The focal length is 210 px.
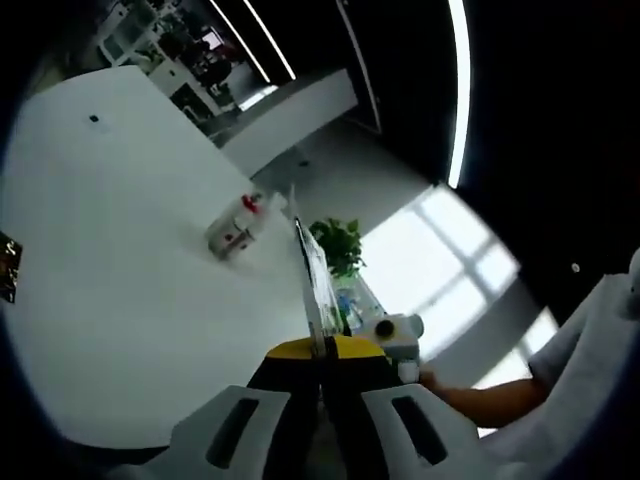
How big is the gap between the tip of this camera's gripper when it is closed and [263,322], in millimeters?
336

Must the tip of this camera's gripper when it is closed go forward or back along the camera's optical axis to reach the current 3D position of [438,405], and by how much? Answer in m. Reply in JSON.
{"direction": "back", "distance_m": 0.080}

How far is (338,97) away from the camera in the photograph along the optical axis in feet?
8.745

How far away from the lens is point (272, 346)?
376 mm

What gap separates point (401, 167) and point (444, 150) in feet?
2.464

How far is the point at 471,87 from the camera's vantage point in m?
1.016

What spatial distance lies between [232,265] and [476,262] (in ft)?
8.574

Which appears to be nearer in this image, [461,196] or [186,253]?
[186,253]

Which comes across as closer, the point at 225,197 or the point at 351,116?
the point at 225,197

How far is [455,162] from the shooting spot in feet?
6.098

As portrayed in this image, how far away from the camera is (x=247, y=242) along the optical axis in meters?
0.440

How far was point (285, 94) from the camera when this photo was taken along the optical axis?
242.6cm

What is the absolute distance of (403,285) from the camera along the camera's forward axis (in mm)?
2293

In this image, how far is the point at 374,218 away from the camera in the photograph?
274.7cm

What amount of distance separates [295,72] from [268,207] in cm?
476.6

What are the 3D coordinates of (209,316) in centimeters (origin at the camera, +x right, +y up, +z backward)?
(-17.8, -11.9, -28.1)

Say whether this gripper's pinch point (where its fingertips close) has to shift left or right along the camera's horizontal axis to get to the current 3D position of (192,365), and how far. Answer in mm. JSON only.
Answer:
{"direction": "left", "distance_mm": 157}

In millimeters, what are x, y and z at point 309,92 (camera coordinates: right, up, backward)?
(-194, 2042, -2426)

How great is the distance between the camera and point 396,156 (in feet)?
10.023

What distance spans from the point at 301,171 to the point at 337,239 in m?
2.608

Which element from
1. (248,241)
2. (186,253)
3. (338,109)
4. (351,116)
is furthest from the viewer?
(351,116)

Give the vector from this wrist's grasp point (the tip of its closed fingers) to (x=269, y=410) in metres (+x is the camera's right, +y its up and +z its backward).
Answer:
(-0.013, 0.000, 0.078)

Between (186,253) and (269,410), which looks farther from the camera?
(186,253)

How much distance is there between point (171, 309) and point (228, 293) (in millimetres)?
154

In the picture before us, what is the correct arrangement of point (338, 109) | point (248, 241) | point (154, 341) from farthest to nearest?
point (338, 109), point (248, 241), point (154, 341)

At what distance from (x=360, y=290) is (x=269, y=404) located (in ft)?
8.055

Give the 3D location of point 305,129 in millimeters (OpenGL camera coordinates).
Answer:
(-268, 1646, -2858)
